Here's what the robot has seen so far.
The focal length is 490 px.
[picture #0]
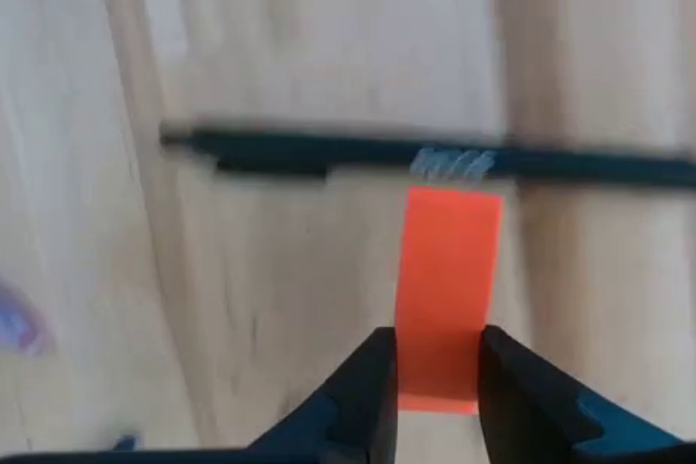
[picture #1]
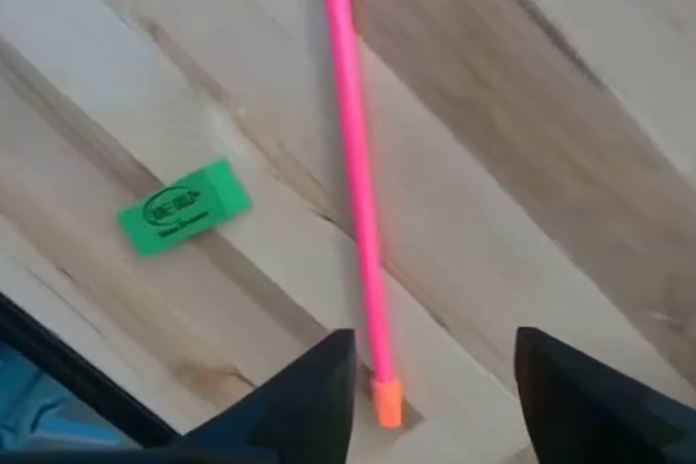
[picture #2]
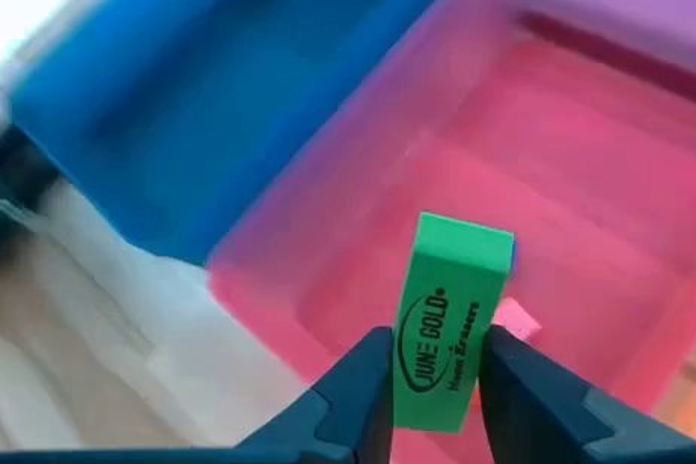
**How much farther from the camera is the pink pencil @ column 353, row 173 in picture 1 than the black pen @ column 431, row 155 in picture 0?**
45 mm

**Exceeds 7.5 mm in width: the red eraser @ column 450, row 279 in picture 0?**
Yes

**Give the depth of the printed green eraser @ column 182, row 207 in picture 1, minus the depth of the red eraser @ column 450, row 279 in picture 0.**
84 mm

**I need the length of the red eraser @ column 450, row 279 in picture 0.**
44 mm

